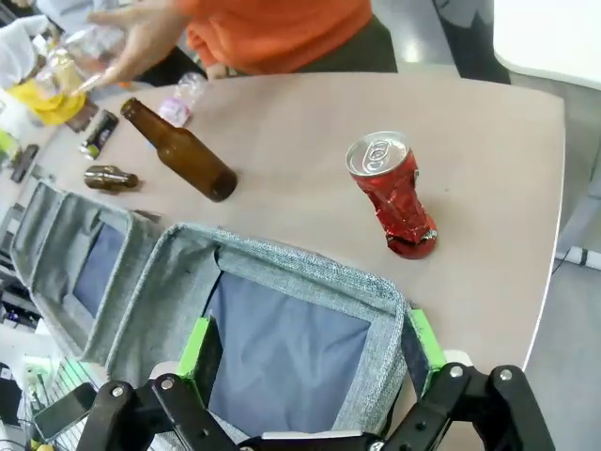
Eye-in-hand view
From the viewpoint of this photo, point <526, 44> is 15 in away.
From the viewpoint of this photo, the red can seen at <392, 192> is 10 in away.
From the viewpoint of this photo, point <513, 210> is 12 in away.
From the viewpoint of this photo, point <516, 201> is 12 in away.
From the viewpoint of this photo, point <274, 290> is 15 in away.
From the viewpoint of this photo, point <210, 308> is 16 in away.
